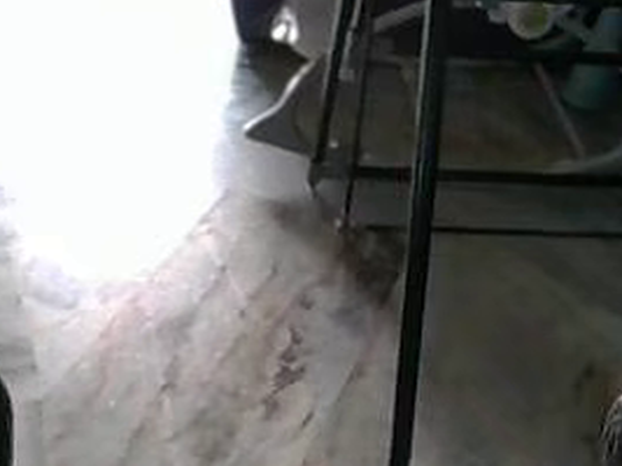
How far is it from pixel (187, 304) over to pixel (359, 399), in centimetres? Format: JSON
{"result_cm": 27.9}

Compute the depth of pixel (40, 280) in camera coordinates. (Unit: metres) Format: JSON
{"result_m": 1.299}

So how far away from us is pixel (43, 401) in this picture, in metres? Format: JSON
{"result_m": 1.111}

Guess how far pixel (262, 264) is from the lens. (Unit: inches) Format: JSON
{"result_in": 54.2}

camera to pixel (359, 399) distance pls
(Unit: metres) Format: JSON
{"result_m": 1.169}

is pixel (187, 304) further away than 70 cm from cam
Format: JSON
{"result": true}

